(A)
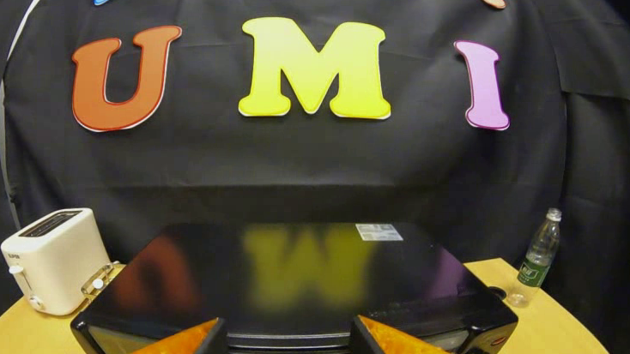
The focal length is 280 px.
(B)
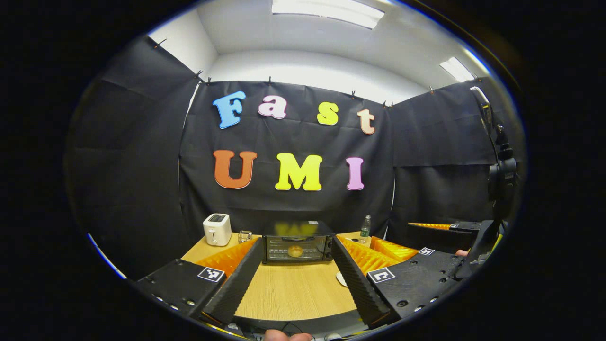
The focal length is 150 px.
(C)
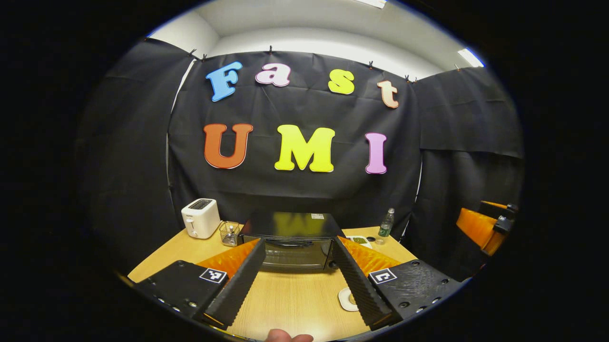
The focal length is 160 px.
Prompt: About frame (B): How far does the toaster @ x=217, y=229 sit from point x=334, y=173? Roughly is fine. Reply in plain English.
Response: Taking depth into account, point x=334, y=173 and the toaster @ x=217, y=229 are 919 millimeters apart.

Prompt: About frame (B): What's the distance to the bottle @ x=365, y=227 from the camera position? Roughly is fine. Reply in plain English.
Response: The distance between the lens and the bottle @ x=365, y=227 is 822 millimeters.

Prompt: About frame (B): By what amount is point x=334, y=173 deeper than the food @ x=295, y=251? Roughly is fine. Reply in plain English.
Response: Relative to the food @ x=295, y=251, point x=334, y=173 is further back by 553 millimeters.

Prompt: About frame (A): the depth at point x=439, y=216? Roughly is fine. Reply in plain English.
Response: The camera is separated from point x=439, y=216 by 640 millimeters.

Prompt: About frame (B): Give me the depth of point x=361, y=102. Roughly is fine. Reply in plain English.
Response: The distance from the camera to point x=361, y=102 comes out to 1262 millimeters.

